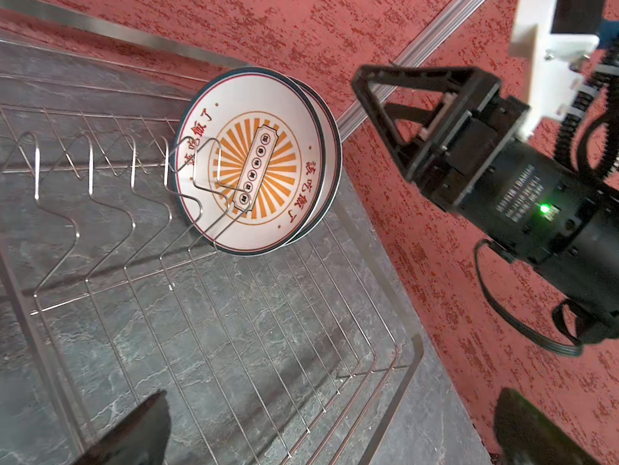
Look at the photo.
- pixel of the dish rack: (253, 336)
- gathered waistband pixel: no gathered waistband visible
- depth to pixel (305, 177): 33 cm
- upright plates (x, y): (253, 168)
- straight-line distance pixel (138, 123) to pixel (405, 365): 49 cm
